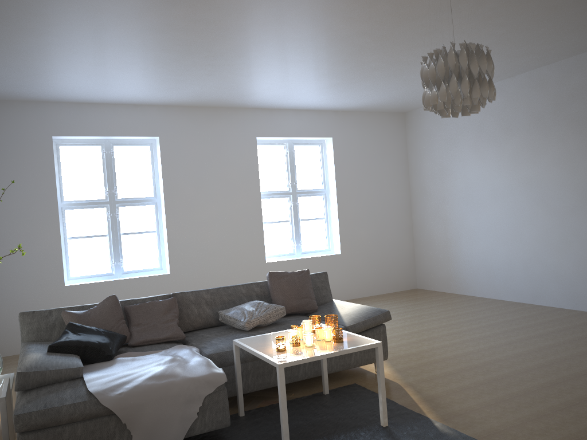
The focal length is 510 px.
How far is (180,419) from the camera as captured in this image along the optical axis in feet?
9.12

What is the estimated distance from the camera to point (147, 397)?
8.89 ft

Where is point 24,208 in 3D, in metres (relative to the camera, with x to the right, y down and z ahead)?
(-2.99, -0.21, 5.64)

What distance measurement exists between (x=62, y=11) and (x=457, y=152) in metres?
5.34

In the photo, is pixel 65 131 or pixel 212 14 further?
pixel 65 131

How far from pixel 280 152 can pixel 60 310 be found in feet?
14.0

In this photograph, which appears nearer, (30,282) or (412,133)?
(30,282)

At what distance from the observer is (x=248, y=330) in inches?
149

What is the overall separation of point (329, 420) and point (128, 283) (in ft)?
12.3

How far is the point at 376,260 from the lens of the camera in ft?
25.4

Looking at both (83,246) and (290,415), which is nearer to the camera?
(290,415)

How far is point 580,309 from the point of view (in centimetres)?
565

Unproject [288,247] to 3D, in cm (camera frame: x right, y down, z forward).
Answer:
(-8, 29, 737)

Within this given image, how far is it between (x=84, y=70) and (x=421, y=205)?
514 cm

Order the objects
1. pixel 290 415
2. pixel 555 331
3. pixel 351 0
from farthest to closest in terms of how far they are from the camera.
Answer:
pixel 555 331 > pixel 351 0 > pixel 290 415

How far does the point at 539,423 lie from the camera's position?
2.90 meters

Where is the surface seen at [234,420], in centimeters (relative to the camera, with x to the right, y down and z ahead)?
(-38, 123, 325)

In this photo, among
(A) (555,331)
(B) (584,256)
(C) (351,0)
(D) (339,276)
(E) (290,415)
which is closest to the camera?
(E) (290,415)

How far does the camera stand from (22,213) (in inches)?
222

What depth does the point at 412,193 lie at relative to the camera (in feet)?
26.3

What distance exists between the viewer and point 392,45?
4686mm

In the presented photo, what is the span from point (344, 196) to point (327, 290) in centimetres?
303

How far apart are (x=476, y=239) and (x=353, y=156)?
2.11 m
